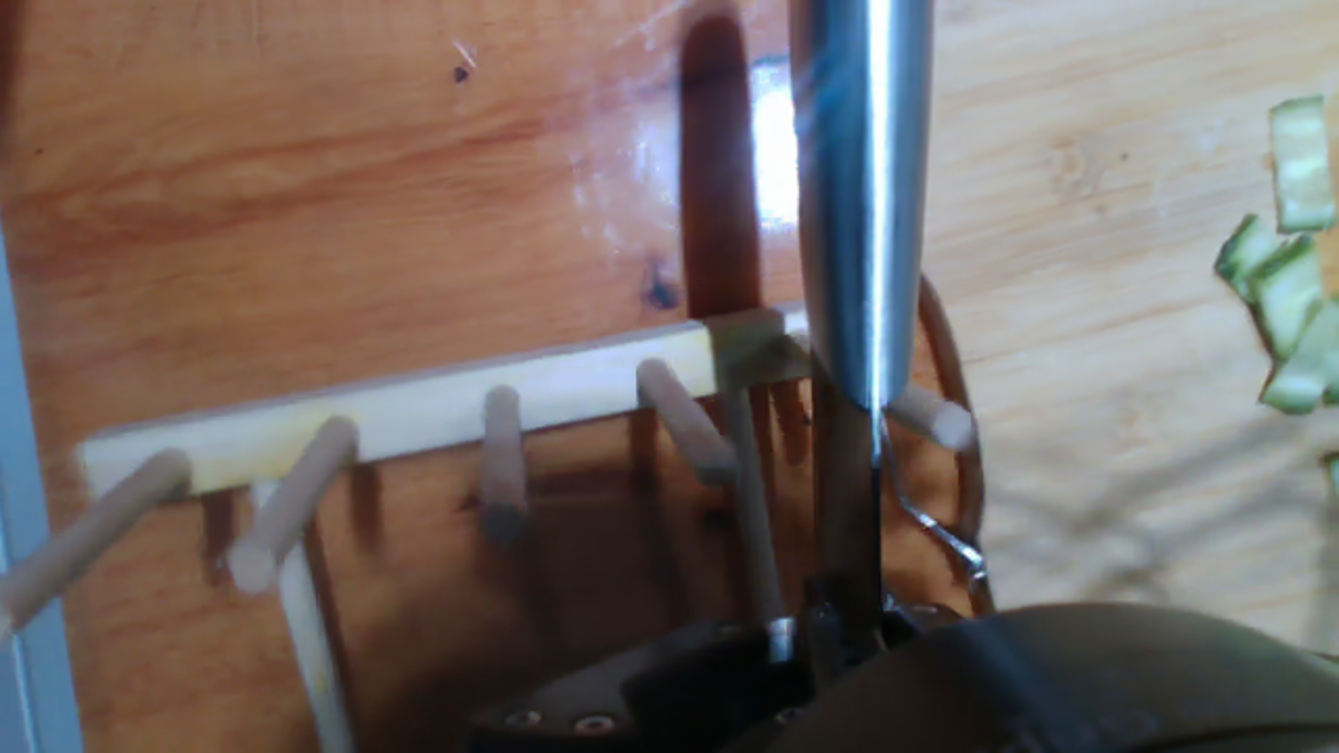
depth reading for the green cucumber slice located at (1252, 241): 27.5 cm
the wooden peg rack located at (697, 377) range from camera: 26.5 cm
